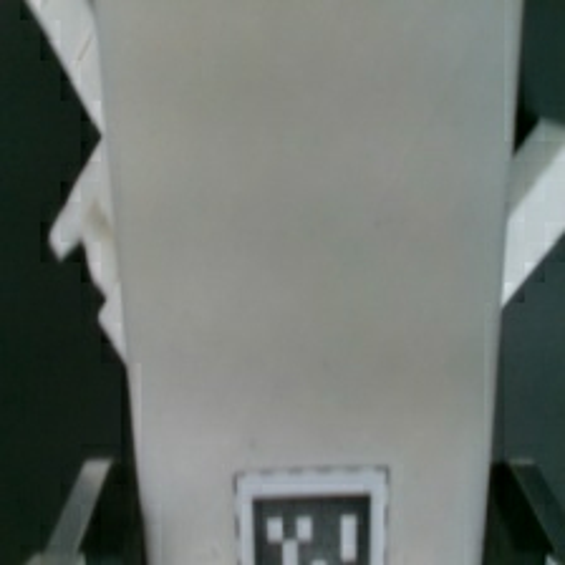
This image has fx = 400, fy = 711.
**Range to point (44, 119)?**
22.5 cm

**Range to point (26, 329)?**
24.5 cm

**Range to point (8, 256)?**
23.8 cm

**Range to point (3, 46)?**
21.9 cm

**Range to point (13, 31)?**
21.7 cm

**Range to point (23, 488)?**
26.2 cm

**Not the pixel distance, the real one: how far is point (13, 31) from point (8, 256)?**
7.4 cm

**How much distance separates the camera from point (551, 346)?**
23.8 cm

